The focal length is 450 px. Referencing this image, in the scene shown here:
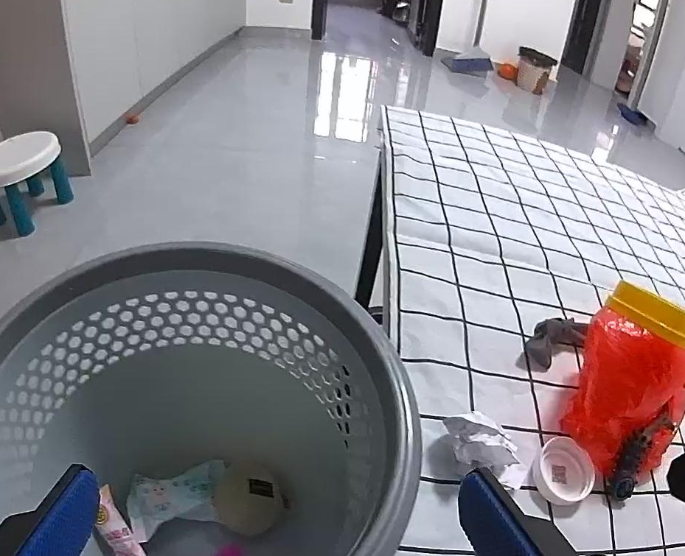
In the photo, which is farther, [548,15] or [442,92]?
[548,15]

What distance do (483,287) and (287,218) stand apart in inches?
34.30

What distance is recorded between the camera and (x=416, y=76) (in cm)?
240.4

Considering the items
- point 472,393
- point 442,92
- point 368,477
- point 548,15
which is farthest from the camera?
point 548,15

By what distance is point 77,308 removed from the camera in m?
0.270

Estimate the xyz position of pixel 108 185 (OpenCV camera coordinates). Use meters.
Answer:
(-0.675, -0.293, 1.190)

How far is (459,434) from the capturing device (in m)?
0.216

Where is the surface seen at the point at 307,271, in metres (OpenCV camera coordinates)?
(-0.022, -0.004, 0.286)

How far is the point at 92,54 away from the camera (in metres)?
1.091

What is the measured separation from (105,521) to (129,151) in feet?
4.383

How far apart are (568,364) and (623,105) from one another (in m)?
3.804

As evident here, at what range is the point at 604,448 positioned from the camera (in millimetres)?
221

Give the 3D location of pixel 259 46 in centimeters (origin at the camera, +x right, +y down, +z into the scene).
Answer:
(-45.9, -146.4, 253.1)

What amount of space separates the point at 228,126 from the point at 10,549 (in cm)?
165.5

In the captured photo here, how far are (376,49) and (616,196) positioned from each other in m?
2.668

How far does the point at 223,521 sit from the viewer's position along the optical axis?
1.201ft

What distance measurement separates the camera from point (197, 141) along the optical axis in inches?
56.79

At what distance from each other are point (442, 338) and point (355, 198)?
1.026 metres

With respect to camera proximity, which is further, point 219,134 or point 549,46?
point 549,46

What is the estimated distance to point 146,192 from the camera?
1.179 meters

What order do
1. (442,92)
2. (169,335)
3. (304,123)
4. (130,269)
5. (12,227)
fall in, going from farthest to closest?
1. (442,92)
2. (304,123)
3. (12,227)
4. (169,335)
5. (130,269)

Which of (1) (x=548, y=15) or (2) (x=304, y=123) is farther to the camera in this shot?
(1) (x=548, y=15)

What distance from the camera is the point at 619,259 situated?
0.411 metres
